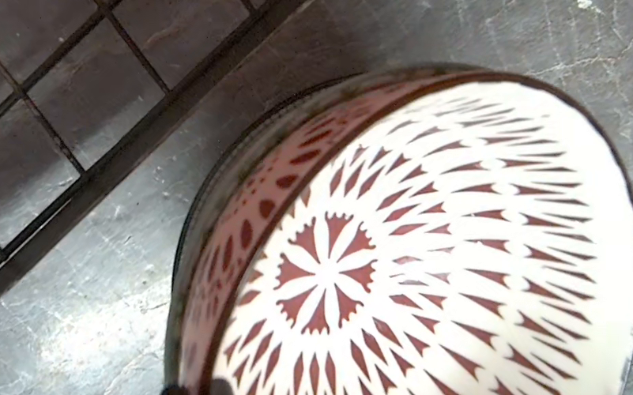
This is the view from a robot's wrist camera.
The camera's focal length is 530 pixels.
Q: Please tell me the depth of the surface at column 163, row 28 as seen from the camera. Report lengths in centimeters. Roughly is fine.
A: Around 17 cm.
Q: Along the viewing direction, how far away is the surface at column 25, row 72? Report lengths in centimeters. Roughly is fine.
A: The depth is 16 cm.
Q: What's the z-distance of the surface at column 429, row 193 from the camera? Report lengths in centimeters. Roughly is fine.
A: 16 cm, roughly.
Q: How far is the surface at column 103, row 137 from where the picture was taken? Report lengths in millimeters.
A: I'd estimate 178 mm.
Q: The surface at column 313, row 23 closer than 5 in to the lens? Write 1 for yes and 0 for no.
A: 0
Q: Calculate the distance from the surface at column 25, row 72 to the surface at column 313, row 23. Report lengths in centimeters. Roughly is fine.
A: It comes to 10 cm.
